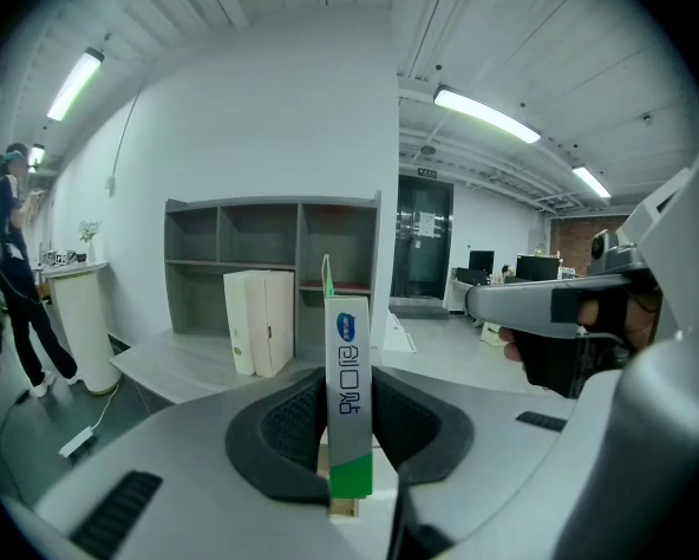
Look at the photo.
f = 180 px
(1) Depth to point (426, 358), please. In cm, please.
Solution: ~194.5 centimetres
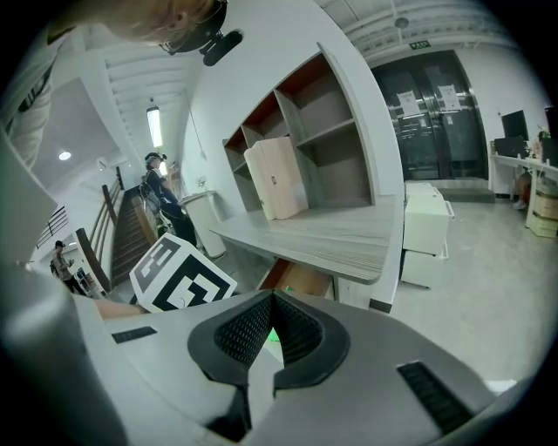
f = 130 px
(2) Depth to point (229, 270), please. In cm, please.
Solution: ~108.7 centimetres
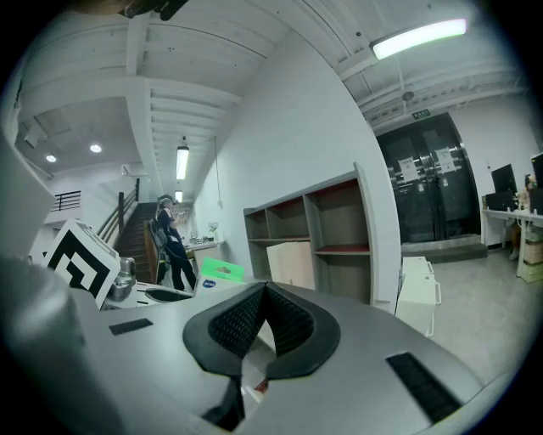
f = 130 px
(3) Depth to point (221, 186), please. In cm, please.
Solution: ~167.6 centimetres
